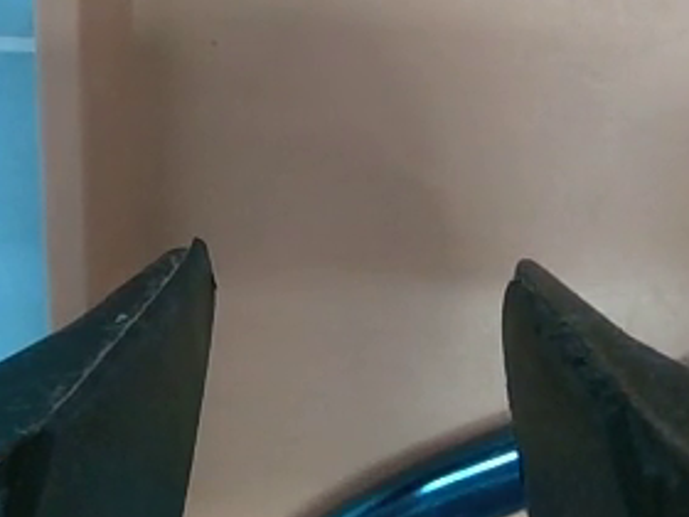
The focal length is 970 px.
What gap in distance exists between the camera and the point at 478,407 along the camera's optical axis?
19.4cm

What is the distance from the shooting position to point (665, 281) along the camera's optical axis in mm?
183

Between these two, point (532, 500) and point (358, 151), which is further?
point (358, 151)

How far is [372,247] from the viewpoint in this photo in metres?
0.184

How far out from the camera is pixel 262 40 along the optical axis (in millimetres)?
172

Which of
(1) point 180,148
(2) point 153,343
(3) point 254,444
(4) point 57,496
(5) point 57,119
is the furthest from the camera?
(3) point 254,444

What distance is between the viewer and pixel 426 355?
0.627 feet

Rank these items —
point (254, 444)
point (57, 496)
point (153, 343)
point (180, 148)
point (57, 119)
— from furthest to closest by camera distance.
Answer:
1. point (254, 444)
2. point (180, 148)
3. point (57, 119)
4. point (153, 343)
5. point (57, 496)

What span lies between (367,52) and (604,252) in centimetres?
5.8

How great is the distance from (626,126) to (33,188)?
0.389ft

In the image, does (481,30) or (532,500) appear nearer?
(532,500)

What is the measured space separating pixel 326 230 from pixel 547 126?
1.79 inches

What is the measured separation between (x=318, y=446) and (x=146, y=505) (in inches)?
3.44

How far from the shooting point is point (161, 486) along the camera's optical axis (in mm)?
122

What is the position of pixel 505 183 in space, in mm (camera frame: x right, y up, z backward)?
(30, 14, -178)

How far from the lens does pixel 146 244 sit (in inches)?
7.34

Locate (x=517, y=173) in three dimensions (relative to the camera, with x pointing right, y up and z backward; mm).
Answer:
(32, 16, -177)

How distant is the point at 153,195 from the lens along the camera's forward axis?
18.3 cm

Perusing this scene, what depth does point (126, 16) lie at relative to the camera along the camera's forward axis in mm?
169

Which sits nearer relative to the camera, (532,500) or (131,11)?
(532,500)

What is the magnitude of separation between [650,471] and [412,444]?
0.125 meters

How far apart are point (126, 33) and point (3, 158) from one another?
0.046 metres

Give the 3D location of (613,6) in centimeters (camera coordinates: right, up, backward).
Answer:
(4.8, 4.4, -16.5)
